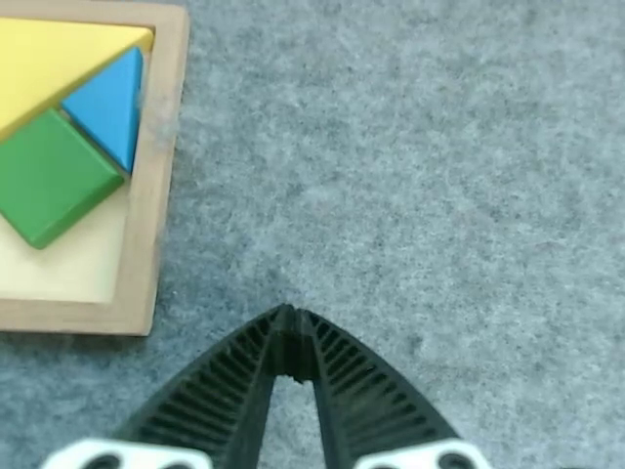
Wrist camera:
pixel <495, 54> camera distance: 17.5 centimetres
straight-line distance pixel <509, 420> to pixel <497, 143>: 9.7 centimetres
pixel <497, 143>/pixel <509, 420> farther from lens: pixel <497, 143>
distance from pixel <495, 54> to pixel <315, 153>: 8.4 centimetres
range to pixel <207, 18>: 17.3 centimetres
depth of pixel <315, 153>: 16.0 centimetres
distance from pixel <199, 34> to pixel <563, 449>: 19.4 centimetres
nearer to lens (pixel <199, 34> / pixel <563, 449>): pixel <563, 449>
